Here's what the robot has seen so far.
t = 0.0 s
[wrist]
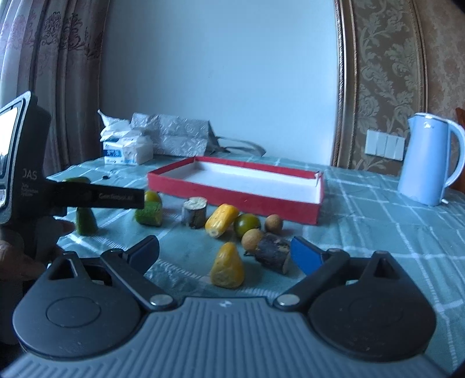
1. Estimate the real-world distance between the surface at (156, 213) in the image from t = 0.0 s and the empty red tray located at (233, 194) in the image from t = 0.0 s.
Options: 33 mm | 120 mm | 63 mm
120 mm
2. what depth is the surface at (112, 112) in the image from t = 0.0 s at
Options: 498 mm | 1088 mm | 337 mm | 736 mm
1088 mm
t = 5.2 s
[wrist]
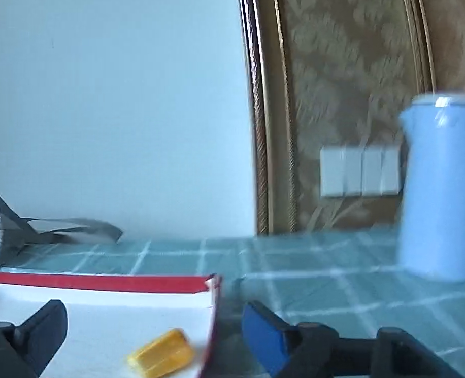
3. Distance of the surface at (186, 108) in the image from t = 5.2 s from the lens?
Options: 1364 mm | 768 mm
768 mm
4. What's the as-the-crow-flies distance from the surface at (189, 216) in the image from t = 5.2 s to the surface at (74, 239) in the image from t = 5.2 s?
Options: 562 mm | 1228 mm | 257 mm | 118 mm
257 mm
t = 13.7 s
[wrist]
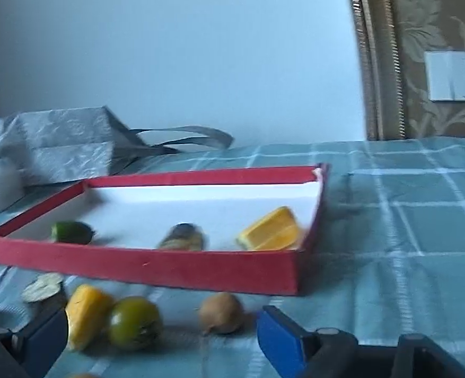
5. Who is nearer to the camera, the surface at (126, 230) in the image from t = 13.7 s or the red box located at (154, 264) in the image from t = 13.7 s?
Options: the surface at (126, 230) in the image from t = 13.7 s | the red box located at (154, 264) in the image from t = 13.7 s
the red box located at (154, 264) in the image from t = 13.7 s
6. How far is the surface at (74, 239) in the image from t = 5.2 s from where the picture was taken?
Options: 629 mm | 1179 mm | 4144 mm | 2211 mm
629 mm
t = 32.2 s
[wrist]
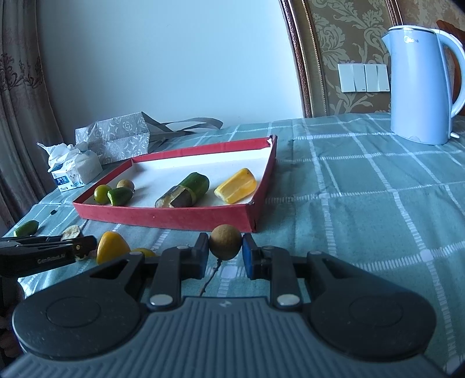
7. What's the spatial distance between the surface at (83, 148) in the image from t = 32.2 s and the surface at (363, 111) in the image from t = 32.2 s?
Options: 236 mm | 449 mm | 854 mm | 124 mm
854 mm
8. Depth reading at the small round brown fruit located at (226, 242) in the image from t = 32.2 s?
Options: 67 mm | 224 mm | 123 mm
123 mm
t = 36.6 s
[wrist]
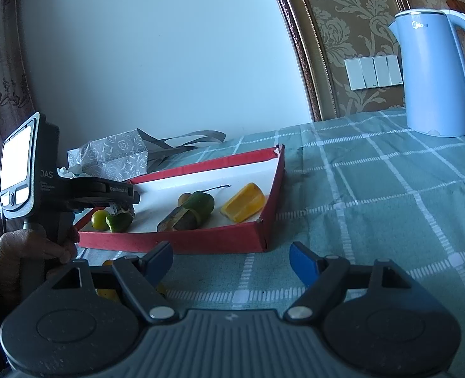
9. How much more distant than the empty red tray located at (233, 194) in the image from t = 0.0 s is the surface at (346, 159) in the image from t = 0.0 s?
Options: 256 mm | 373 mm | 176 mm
373 mm
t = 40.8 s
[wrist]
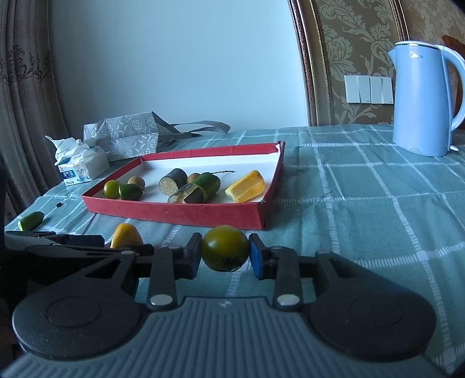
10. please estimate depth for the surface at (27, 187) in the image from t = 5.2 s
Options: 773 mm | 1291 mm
773 mm
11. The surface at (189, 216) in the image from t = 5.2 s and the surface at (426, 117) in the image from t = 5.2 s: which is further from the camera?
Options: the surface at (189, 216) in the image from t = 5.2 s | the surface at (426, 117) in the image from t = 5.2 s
the surface at (189, 216) in the image from t = 5.2 s
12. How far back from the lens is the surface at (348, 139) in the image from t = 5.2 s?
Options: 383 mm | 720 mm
720 mm
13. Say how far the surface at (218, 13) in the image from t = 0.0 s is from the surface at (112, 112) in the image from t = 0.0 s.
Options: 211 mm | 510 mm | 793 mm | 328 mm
793 mm
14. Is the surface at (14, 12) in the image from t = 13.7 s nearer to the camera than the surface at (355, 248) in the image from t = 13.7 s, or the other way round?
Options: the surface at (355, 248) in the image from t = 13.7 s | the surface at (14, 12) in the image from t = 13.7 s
the surface at (355, 248) in the image from t = 13.7 s
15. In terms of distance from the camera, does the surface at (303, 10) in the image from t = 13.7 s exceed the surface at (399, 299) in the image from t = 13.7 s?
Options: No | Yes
Yes
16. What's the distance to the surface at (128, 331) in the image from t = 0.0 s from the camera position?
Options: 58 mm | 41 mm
41 mm
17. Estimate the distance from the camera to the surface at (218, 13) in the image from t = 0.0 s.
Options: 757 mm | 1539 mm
757 mm
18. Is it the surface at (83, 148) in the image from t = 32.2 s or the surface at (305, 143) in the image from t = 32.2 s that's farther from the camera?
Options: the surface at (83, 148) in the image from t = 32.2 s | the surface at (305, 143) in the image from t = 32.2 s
the surface at (83, 148) in the image from t = 32.2 s
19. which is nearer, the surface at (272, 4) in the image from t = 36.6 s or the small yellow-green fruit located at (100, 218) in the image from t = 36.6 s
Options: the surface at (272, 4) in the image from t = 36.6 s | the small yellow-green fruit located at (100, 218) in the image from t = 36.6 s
the small yellow-green fruit located at (100, 218) in the image from t = 36.6 s
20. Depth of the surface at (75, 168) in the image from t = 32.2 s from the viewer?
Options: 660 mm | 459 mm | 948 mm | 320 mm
459 mm
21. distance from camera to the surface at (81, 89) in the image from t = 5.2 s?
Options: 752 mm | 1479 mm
752 mm
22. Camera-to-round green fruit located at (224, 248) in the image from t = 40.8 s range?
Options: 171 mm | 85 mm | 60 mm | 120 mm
120 mm
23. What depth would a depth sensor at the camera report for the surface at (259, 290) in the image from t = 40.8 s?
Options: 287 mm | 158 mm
158 mm
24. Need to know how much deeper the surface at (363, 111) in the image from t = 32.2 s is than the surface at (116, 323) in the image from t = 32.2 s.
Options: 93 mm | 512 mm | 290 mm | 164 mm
512 mm
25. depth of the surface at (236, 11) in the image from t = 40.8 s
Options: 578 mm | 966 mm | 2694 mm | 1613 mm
578 mm
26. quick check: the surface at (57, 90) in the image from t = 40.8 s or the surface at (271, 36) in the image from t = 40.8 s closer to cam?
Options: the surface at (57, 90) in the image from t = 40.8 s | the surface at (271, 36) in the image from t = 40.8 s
the surface at (271, 36) in the image from t = 40.8 s
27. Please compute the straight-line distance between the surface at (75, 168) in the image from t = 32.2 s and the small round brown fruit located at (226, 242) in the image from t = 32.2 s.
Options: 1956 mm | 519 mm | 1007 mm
519 mm
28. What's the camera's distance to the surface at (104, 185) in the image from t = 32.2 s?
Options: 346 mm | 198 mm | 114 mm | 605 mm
346 mm
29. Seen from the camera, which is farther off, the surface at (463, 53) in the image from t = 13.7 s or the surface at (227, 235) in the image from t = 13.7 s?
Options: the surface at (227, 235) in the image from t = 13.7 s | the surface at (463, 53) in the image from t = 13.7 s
the surface at (463, 53) in the image from t = 13.7 s
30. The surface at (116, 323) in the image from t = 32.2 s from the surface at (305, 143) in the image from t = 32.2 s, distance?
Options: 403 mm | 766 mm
403 mm
